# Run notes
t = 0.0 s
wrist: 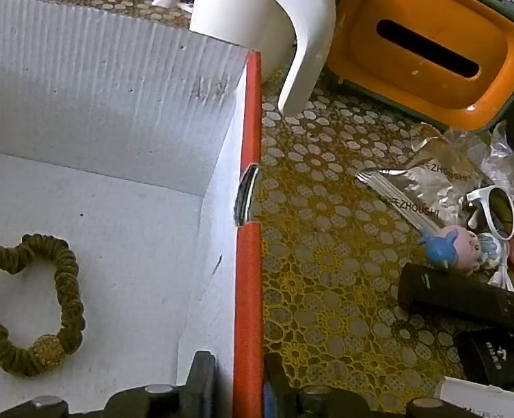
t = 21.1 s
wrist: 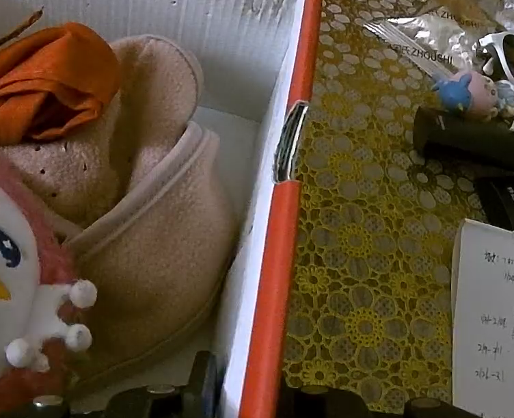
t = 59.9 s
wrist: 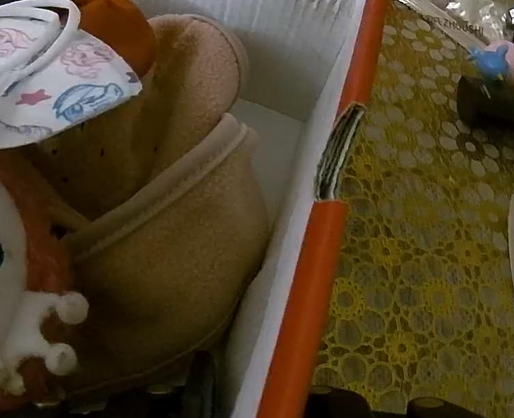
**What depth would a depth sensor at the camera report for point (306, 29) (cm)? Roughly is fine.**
About 20 cm from the camera.

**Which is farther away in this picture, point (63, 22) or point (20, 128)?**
The more distant is point (63, 22).

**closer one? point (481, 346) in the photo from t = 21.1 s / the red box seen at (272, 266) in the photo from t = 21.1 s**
The red box seen at (272, 266) in the photo from t = 21.1 s is closest.

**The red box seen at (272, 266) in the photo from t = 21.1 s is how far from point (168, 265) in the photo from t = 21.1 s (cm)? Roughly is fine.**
Estimated: 8 cm.

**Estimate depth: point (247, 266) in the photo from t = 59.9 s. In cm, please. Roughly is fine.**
16 cm or so.

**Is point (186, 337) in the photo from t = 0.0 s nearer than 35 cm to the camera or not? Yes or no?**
Yes.

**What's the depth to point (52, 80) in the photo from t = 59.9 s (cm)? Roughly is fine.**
Estimated at 11 cm.

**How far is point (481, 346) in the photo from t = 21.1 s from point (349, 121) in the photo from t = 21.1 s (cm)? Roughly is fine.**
About 15 cm.

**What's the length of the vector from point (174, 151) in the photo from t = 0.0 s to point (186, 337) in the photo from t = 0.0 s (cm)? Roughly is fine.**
Approximately 11 cm.

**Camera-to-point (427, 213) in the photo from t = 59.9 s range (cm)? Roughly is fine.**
It's 25 cm away.

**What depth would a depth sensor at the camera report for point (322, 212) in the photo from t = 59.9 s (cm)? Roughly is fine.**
9 cm from the camera.

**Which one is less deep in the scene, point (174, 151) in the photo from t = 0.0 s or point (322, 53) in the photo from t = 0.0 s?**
I'd say point (174, 151) in the photo from t = 0.0 s.

